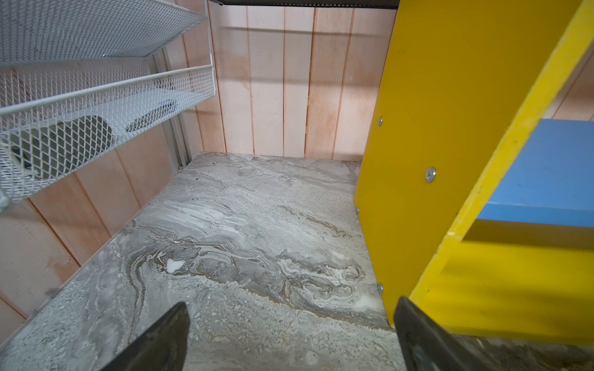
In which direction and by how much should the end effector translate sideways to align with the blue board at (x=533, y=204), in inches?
Right: 5.5 in.
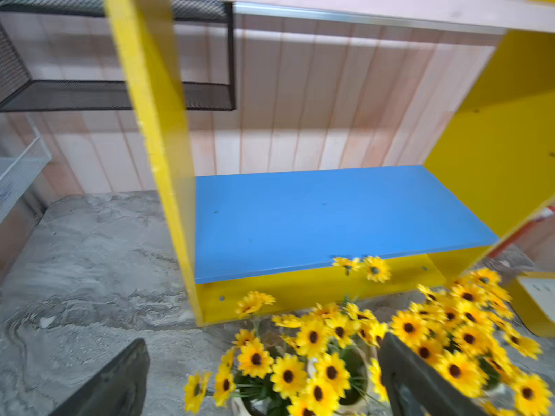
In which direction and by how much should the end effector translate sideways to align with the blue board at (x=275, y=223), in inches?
Right: 0.7 in.
